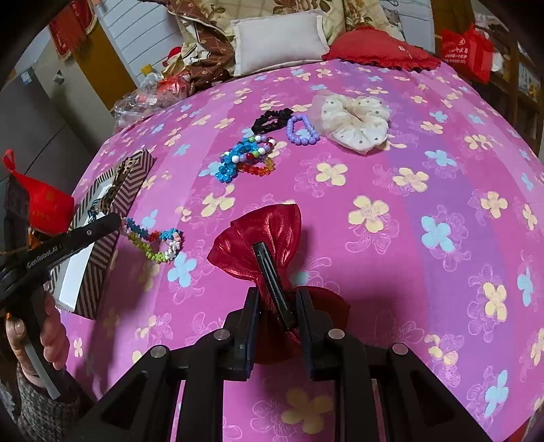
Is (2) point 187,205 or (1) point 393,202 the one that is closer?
(1) point 393,202

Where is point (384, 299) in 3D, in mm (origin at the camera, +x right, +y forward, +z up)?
(83, 138, -44)

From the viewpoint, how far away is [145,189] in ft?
1.03

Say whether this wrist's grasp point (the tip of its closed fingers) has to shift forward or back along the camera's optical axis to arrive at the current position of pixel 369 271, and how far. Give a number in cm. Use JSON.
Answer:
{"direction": "forward", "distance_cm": 2.3}

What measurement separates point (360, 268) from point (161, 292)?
7.69 inches

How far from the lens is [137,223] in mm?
269

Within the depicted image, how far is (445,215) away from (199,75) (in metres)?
0.98

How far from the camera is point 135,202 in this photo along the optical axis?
11.89 inches

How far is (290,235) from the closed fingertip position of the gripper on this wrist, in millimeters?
42

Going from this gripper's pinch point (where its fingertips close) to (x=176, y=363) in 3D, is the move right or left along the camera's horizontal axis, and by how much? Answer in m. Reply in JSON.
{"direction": "left", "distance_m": 0.037}

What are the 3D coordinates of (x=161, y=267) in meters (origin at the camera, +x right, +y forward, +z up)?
(-0.128, 0.212, -0.029)

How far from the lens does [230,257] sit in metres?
0.13

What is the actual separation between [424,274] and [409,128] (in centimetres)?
22.2

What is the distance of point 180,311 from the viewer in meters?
0.18

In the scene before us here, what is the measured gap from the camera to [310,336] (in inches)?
2.99

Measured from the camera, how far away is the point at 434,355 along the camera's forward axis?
0.338 feet

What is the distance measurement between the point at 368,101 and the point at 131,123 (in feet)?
3.09

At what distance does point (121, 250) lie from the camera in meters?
0.25

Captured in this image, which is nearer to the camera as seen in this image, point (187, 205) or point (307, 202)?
point (307, 202)

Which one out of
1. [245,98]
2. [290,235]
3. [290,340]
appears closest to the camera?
[290,340]

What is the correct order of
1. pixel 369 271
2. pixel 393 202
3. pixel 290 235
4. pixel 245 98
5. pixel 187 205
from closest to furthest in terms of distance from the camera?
pixel 290 235 < pixel 369 271 < pixel 393 202 < pixel 187 205 < pixel 245 98

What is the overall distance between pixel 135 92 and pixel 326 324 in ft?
4.10

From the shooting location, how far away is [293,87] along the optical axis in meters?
0.38

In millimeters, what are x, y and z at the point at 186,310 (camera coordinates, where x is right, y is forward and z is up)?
(-82, 177, -65)

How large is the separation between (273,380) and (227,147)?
1.003ft

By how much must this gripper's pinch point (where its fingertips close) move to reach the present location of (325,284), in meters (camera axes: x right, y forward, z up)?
(0.039, 0.029, 0.003)

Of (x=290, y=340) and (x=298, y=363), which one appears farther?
(x=298, y=363)
